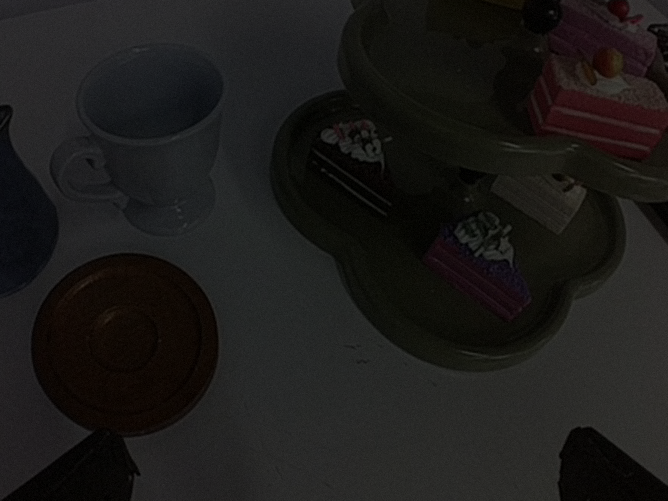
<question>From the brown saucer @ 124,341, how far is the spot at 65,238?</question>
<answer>~9.1 centimeters</answer>
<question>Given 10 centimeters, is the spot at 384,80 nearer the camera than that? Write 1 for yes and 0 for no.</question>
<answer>0</answer>
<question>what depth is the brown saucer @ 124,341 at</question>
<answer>~26.9 centimeters</answer>
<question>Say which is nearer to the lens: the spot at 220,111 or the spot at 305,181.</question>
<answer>the spot at 220,111</answer>
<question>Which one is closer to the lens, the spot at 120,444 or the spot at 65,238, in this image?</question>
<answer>the spot at 120,444</answer>
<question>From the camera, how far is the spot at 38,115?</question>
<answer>~35.8 centimeters</answer>
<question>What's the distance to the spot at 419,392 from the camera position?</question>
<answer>~28.7 centimeters</answer>
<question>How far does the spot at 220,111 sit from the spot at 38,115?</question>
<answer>~21.3 centimeters</answer>
